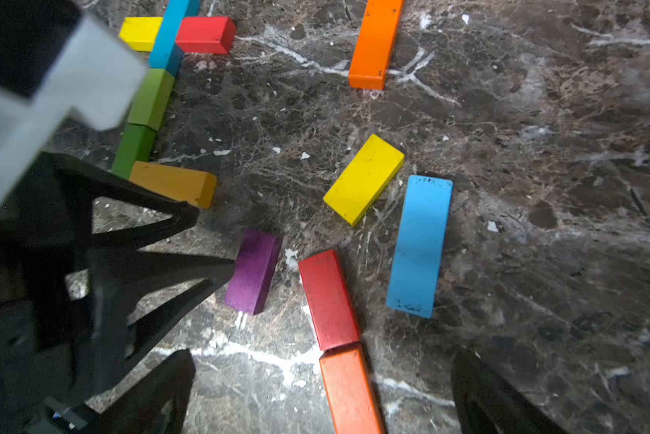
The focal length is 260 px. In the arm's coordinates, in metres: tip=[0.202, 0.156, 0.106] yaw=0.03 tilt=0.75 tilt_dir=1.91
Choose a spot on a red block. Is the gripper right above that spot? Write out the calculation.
Red block: at (327, 297)
Spot straight below the gripper: (353, 327)
Error right in the picture ≈ -0.017 m
Error up in the picture ≈ 0.018 m
Picture right, in the arm's axes = (cos(yaw), sin(yaw)) = (cos(0.03), sin(0.03)) = (1.000, 0.030)
Picture up, in the arm's axes = (-sin(yaw), cos(yaw)) = (-0.030, 1.000)
Move = error right × picture right + error up × picture up = -0.017 × (1.000, 0.030) + 0.018 × (-0.030, 1.000) = (-0.018, 0.017) m
New position = tip + move = (0.202, 0.156) + (-0.018, 0.017) = (0.184, 0.173) m
Distance to move = √((-0.018)² + 0.017²) = 0.025 m
Lined up (within 0.02 m)? 0.025 ≥ 0.02, so no
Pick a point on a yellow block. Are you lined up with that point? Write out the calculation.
Yellow block: at (363, 178)
Spot straight below the gripper: (353, 327)
Error right in the picture ≈ 0.012 m
Error up in the picture ≈ 0.097 m
Picture right, in the arm's axes = (cos(yaw), sin(yaw)) = (cos(0.03), sin(0.03)) = (1.000, 0.030)
Picture up, in the arm's axes = (-sin(yaw), cos(yaw)) = (-0.030, 1.000)
Move = error right × picture right + error up × picture up = 0.012 × (1.000, 0.030) + 0.097 × (-0.030, 1.000) = (0.009, 0.097) m
New position = tip + move = (0.202, 0.156) + (0.009, 0.097) = (0.211, 0.253) m
Distance to move = √(0.009² + 0.097²) = 0.097 m
Lined up (within 0.02 m)? 0.097 ≥ 0.02, so no
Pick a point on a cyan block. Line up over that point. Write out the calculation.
Cyan block: at (418, 245)
Spot straight below the gripper: (353, 327)
Error right in the picture ≈ 0.046 m
Error up in the picture ≈ 0.050 m
Picture right, in the arm's axes = (cos(yaw), sin(yaw)) = (cos(0.03), sin(0.03)) = (1.000, 0.030)
Picture up, in the arm's axes = (-sin(yaw), cos(yaw)) = (-0.030, 1.000)
Move = error right × picture right + error up × picture up = 0.046 × (1.000, 0.030) + 0.050 × (-0.030, 1.000) = (0.044, 0.051) m
New position = tip + move = (0.202, 0.156) + (0.044, 0.051) = (0.246, 0.207) m
Distance to move = √(0.044² + 0.051²) = 0.067 m
Lined up already (within 0.02 m)? 0.067 ≥ 0.02, so no
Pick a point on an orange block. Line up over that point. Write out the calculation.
Orange block: at (351, 393)
Spot straight below the gripper: (353, 327)
Error right in the picture ≈ -0.002 m
Error up in the picture ≈ -0.038 m
Picture right, in the arm's axes = (cos(yaw), sin(yaw)) = (cos(0.03), sin(0.03)) = (1.000, 0.030)
Picture up, in the arm's axes = (-sin(yaw), cos(yaw)) = (-0.030, 1.000)
Move = error right × picture right + error up × picture up = -0.002 × (1.000, 0.030) + (-0.038) × (-0.030, 1.000) = (-0.001, -0.038) m
New position = tip + move = (0.202, 0.156) + (-0.001, -0.038) = (0.201, 0.118) m
Distance to move = √((-0.001)² + (-0.038)²) = 0.038 m
Lined up already (within 0.02 m)? 0.038 ≥ 0.02, so no
